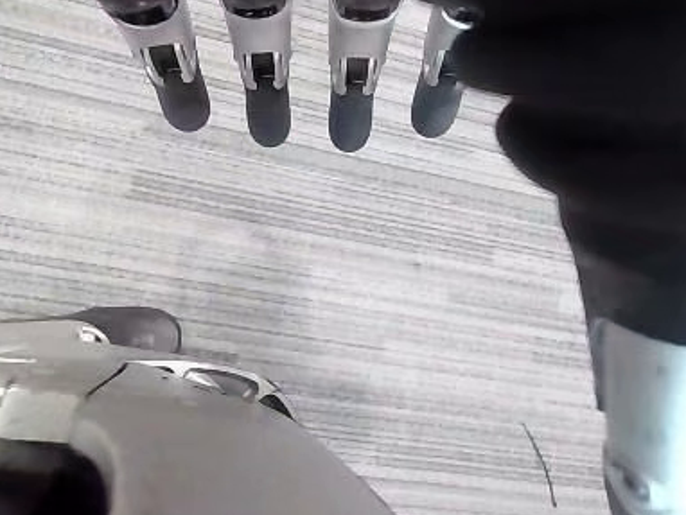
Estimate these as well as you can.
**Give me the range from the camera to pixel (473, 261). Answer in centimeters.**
approx. 66.7 cm

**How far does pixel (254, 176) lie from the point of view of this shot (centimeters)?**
approx. 60.1 cm

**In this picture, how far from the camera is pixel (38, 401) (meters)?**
approx. 0.143 m

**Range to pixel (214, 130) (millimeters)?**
approx. 593 mm

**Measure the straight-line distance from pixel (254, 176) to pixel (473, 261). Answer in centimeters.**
approx. 28.0 cm

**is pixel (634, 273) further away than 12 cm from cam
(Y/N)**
N

